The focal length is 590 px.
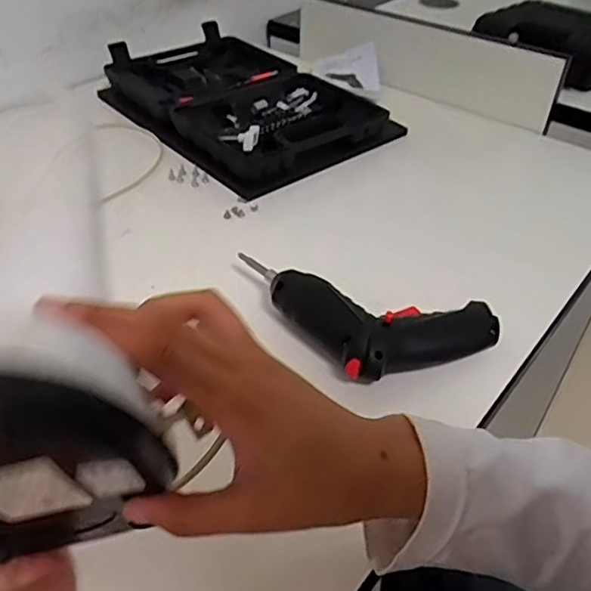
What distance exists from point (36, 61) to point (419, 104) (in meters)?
0.519

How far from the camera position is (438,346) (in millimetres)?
421

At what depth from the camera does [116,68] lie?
76.5 centimetres

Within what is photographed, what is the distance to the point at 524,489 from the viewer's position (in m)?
0.267

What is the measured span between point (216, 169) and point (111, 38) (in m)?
0.322

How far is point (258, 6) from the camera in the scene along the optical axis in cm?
103.6

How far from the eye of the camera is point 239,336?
0.880ft

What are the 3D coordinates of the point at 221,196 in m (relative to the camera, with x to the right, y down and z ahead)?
(-0.077, -0.103, 0.612)

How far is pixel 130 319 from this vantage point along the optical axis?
0.237m

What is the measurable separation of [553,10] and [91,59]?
2.459 feet

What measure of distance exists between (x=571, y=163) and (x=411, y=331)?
0.437m

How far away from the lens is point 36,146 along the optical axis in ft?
2.266

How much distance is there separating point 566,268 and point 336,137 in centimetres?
40.2

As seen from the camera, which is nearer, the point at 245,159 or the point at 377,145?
the point at 245,159

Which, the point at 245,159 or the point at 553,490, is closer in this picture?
the point at 553,490

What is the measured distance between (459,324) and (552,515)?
0.184 m

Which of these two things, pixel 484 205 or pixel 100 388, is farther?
pixel 484 205

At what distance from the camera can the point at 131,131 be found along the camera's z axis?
0.724 metres

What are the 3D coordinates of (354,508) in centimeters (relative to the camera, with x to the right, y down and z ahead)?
(2.6, 9.3, 25.6)

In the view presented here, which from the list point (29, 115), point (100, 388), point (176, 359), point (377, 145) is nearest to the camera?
point (100, 388)

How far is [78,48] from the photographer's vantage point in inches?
31.69

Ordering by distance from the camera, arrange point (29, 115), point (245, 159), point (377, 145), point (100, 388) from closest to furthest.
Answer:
point (100, 388) → point (245, 159) → point (377, 145) → point (29, 115)

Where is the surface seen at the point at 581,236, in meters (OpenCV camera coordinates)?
(0.384, -0.080, 0.785)
